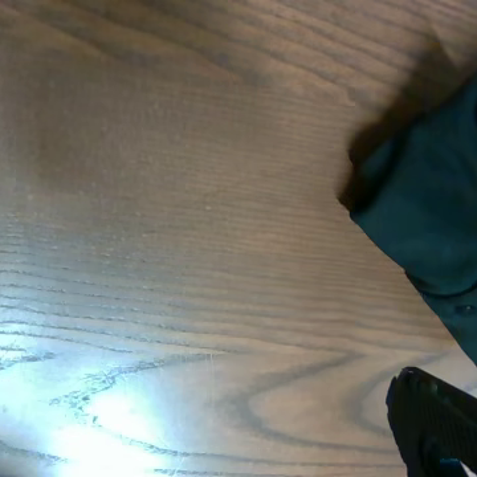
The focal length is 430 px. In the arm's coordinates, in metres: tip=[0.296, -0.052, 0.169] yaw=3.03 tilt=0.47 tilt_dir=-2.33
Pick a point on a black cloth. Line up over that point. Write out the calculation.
Black cloth: pixel (469, 210)
Where the gripper would land: (103, 268)
Error right in the image ≈ 0.233 m
Error up in the image ≈ 0.038 m
Image right, in the arm's axes = (cos(yaw), sin(yaw)) = (cos(3.03), sin(3.03)) = (-0.994, 0.111)
Image up, in the arm's axes = (-sin(yaw), cos(yaw)) = (-0.111, -0.994)
Move = error right × image right + error up × image up = 0.233 × (-0.994, 0.111) + 0.038 × (-0.111, -0.994) = (-0.236, -0.012) m
Target = tip + move = (0.296, -0.052) + (-0.236, -0.012) = (0.060, -0.064) m
Distance to move = √((-0.236)² + (-0.012)²) = 0.236 m
Lined up before the move (within 0.02 m)? 0.236 ≥ 0.02, so no
